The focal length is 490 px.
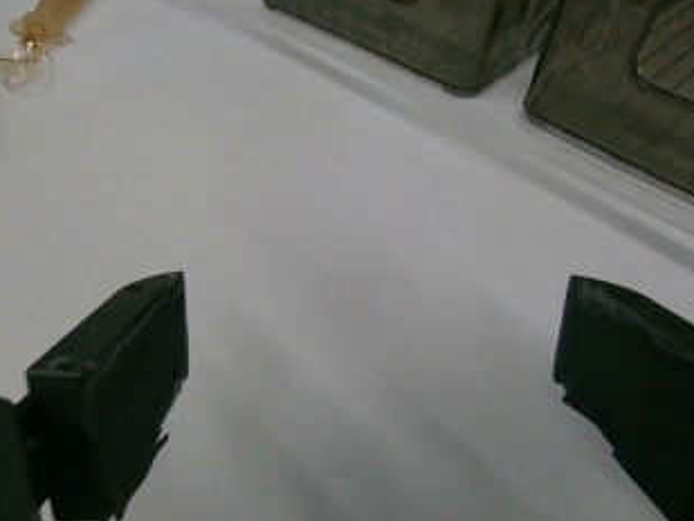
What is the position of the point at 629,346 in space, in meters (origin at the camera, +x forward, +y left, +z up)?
(0.078, -0.044, -0.013)

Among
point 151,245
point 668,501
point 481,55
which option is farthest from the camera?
point 481,55

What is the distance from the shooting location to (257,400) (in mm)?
129

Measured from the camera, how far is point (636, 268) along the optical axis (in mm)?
157

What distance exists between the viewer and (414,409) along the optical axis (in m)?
0.128

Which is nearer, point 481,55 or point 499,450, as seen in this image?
point 499,450

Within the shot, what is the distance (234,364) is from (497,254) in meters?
0.090

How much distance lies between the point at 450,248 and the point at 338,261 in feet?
0.123

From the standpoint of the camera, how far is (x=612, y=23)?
17.0 centimetres

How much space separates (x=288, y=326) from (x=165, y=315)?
0.066 metres

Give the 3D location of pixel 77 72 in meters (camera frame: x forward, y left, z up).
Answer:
(0.237, 0.135, 0.094)

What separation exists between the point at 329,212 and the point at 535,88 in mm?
102

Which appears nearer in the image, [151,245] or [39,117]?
[151,245]

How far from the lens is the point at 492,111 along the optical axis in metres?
0.212

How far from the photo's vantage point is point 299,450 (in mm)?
121

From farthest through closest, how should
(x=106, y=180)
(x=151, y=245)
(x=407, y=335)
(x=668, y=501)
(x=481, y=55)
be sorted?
(x=481, y=55) → (x=106, y=180) → (x=151, y=245) → (x=407, y=335) → (x=668, y=501)

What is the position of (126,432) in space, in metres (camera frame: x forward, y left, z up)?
(0.067, 0.031, -0.024)

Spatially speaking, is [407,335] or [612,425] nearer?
[612,425]

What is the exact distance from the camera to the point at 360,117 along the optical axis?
21.0 centimetres

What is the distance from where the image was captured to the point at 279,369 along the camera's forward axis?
13.5 centimetres

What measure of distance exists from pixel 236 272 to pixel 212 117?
0.089 metres

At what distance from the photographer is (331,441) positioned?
4.82 inches

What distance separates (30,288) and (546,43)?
205 mm
